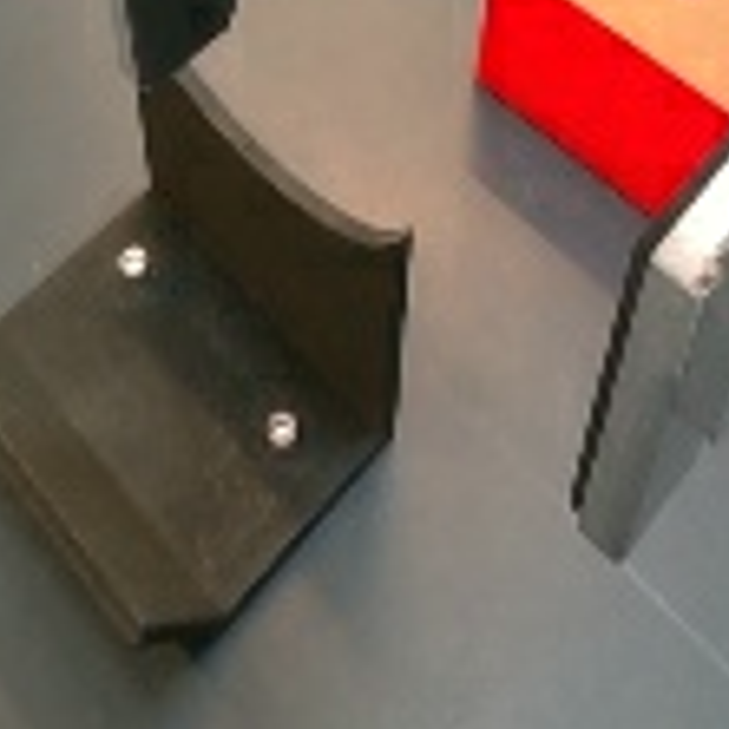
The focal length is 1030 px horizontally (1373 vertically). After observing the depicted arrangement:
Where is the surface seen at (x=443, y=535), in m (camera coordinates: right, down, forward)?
(0.025, 0.041, 0.327)

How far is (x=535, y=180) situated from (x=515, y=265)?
1.37 inches

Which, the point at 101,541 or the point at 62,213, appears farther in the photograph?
the point at 62,213

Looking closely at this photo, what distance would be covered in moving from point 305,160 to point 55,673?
178mm

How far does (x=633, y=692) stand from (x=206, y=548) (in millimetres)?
133

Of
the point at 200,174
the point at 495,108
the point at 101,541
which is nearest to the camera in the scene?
the point at 101,541

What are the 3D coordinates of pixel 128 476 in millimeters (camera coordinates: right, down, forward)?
(-75, 27, 323)

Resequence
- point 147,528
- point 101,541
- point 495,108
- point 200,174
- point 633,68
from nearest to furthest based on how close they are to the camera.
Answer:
1. point 101,541
2. point 147,528
3. point 200,174
4. point 633,68
5. point 495,108

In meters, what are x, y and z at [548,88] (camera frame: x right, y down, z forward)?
(0.070, -0.079, 0.400)

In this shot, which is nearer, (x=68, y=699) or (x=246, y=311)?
(x=68, y=699)

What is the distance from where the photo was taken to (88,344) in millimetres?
347

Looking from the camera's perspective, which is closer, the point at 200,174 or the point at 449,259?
the point at 200,174

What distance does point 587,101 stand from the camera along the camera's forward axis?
39.0 cm

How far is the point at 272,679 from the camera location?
0.989 ft

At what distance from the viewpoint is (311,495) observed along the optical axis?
0.325m

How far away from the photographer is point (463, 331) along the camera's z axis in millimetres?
366

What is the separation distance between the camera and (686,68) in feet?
1.172

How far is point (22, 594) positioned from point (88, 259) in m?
0.098

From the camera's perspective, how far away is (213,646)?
1.003 ft

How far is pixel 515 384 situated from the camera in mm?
356

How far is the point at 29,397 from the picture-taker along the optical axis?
12.78 inches

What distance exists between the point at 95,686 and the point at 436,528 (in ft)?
0.366

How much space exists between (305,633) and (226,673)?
0.083ft
